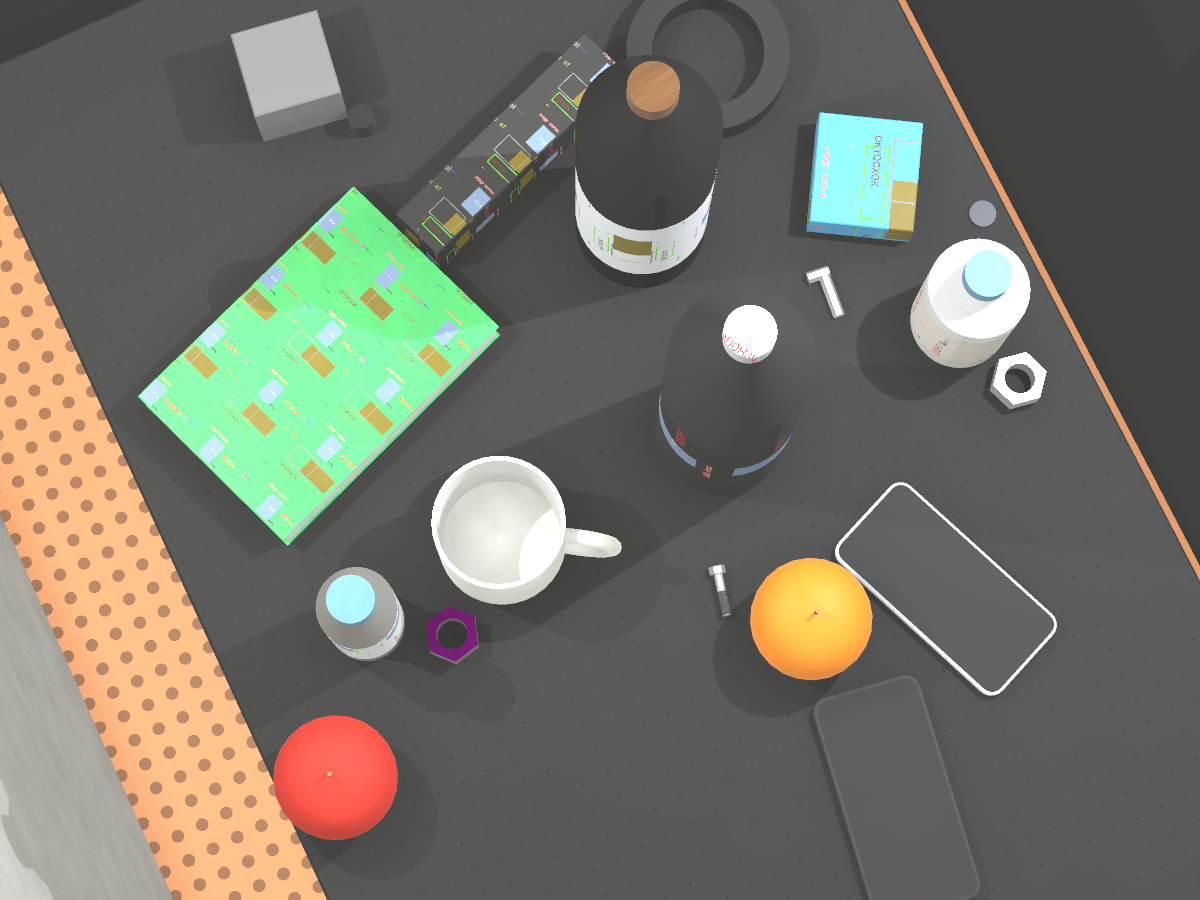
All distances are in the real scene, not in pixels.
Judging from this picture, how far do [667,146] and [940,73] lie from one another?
1.19m

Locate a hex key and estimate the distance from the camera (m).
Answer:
(827, 289), 1.840 m

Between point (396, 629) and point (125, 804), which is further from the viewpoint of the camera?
point (125, 804)

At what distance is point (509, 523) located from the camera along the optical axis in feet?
5.95

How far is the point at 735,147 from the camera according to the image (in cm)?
186.4

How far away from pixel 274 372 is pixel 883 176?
426 mm

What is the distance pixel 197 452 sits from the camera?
70.75 inches

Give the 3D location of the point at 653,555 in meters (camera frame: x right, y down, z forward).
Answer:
(0.035, 0.070, 1.816)

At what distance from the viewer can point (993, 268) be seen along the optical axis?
171.2 centimetres

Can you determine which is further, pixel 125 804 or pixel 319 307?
pixel 125 804

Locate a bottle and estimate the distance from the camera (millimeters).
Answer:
(645, 169), 1598 millimeters

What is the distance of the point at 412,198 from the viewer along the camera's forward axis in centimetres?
180.7

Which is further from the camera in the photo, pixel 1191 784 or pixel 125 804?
pixel 125 804

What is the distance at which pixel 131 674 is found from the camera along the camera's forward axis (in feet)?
8.57

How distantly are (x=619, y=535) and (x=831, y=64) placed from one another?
1.170 feet

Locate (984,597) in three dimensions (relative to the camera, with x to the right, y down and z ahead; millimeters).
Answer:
(253, 97, 1805)

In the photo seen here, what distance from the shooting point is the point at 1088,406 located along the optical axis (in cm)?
183.5

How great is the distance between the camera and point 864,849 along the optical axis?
1.78 metres

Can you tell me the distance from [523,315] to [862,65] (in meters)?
0.29
